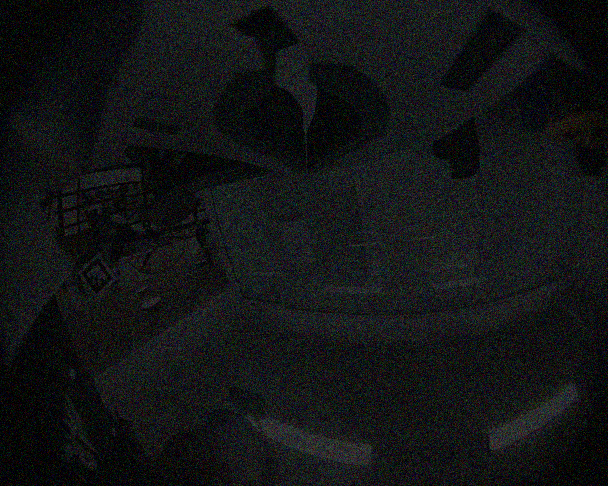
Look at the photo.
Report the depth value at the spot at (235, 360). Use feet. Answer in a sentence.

It's about 6.3 ft away.

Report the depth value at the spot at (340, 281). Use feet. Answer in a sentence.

I'd estimate 4.3 ft.

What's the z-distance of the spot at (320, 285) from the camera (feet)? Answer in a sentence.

I'd estimate 4.6 ft.

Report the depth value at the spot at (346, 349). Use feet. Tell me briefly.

Around 4.9 ft.

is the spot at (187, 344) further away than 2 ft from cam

Yes

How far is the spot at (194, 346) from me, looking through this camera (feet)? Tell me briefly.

Estimated at 4.8 ft.

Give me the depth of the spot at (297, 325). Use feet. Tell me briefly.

Somewhere near 5.5 ft.

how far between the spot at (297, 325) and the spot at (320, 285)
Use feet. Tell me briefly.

Straight line: 2.4 ft.

